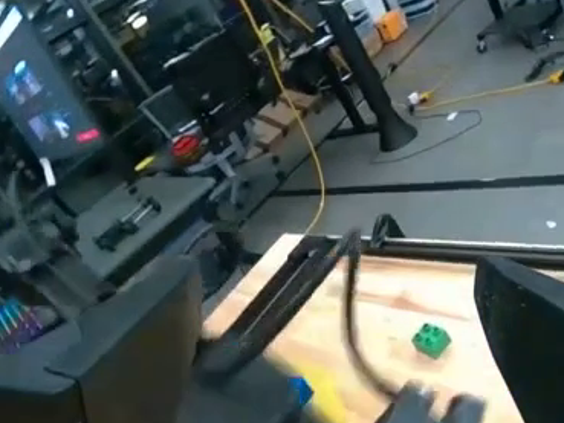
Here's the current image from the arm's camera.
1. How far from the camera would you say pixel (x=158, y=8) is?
Around 414 cm.
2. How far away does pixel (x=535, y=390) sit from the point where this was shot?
It's roughly 8 cm from the lens.
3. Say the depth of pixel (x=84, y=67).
399 cm or so.
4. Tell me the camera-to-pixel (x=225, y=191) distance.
Maybe 407 cm.
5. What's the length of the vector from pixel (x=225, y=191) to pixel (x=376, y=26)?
Straight line: 227 cm.
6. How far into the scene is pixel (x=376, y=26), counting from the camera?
Its depth is about 477 cm.
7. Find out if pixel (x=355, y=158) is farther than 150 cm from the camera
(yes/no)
yes
